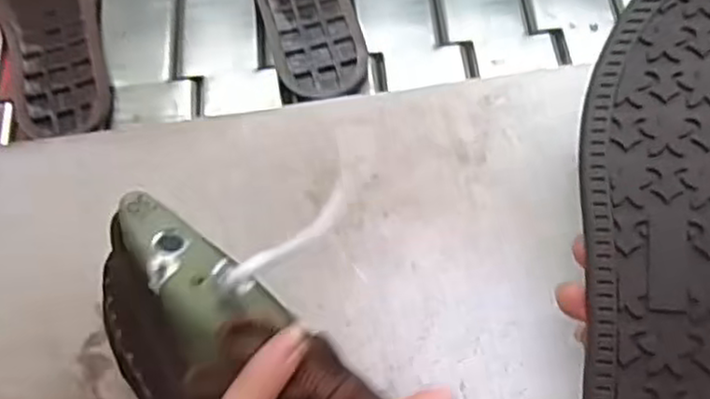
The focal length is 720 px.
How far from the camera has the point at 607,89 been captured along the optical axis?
12.69 inches

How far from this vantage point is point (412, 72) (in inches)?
19.72

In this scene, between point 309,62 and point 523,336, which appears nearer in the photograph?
point 523,336

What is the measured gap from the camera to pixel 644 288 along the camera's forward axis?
11.66 inches

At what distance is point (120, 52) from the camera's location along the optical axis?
0.529 meters

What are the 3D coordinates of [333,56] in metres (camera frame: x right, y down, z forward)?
(-0.014, -0.098, 0.499)

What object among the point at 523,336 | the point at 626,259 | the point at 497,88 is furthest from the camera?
the point at 497,88

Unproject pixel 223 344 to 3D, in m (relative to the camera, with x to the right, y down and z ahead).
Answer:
(-0.048, 0.054, 0.266)

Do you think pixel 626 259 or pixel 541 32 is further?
pixel 541 32

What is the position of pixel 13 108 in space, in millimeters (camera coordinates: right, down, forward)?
(-236, -63, 509)

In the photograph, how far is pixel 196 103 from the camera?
50.4 cm

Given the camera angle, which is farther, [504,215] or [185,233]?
[504,215]

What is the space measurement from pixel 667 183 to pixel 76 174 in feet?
1.017

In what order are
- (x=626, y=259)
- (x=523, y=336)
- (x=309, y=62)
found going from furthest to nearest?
1. (x=309, y=62)
2. (x=523, y=336)
3. (x=626, y=259)

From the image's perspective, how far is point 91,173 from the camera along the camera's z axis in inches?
16.17

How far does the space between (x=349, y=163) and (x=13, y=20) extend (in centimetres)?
30.7

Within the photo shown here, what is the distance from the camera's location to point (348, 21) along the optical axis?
0.514 m

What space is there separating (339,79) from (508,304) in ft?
0.675

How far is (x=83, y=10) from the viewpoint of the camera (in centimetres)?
54.9

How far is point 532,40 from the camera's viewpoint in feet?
1.651

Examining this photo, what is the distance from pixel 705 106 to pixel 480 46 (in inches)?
8.60

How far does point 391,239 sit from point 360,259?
2.0cm

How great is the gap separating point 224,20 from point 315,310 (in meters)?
0.269
